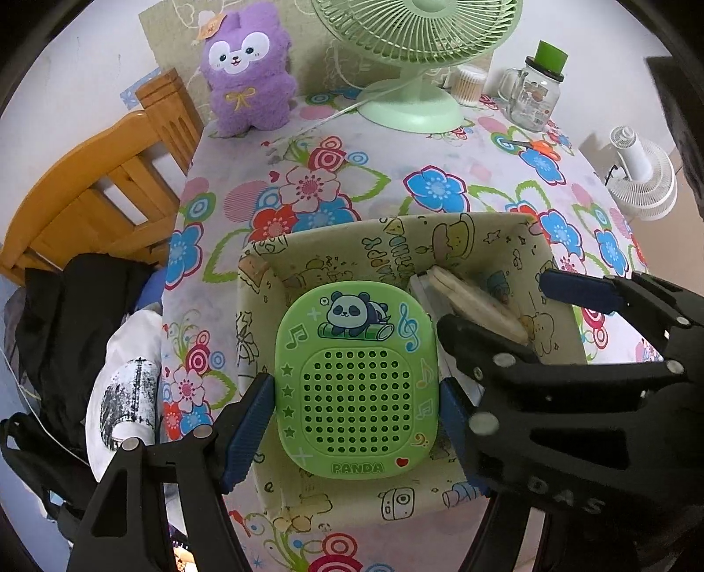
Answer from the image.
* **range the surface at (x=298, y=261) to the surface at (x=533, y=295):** 16.3 cm
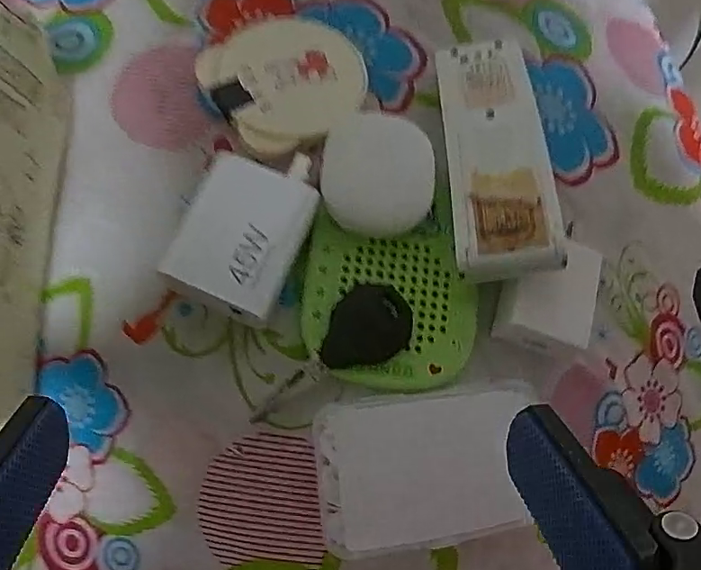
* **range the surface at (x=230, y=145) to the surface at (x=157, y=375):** 10.7 cm
